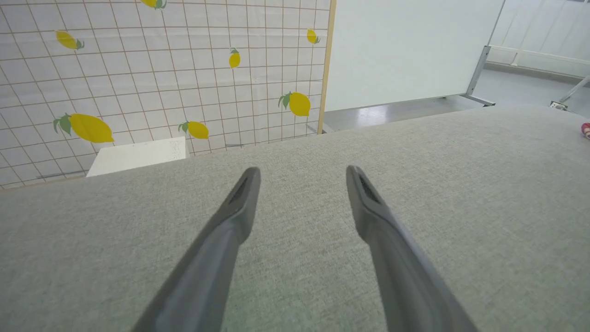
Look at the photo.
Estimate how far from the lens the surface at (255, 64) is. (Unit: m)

Its depth is about 0.651m.

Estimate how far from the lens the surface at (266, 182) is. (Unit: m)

Its depth is about 0.185m.

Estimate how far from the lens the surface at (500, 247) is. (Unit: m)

Its depth is about 0.132m.

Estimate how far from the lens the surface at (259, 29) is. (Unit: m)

Its depth is about 0.608m.

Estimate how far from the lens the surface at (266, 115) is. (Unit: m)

Its depth is about 0.750m.

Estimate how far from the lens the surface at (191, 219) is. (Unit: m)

Its depth is about 0.150m.

